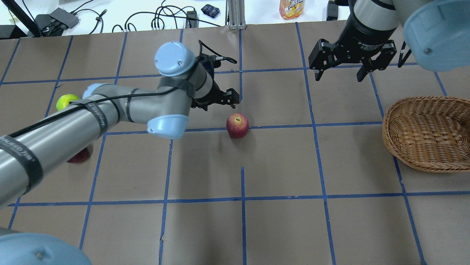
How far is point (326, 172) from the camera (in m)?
0.805
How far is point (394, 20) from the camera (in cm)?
36.9
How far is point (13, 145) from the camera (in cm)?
33.6
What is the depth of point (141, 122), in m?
0.536
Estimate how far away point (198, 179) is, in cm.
82.1
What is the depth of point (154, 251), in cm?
74.0
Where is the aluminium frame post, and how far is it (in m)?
(235, 17), 1.008 m
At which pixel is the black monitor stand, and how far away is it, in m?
(6, 32), 1.176 m
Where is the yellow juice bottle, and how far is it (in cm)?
(289, 10), 113.6 cm
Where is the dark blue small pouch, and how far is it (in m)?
(211, 11), 1.203 m
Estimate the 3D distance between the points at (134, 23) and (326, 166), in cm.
107.4
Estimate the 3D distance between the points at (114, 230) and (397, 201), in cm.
84.8
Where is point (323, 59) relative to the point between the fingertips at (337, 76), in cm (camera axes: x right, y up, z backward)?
-4.5, 2.6, 3.9
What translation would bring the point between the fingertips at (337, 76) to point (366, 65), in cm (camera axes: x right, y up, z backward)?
2.9, 0.7, 6.5
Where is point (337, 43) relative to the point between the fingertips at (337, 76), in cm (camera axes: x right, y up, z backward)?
-4.0, 3.8, 9.9
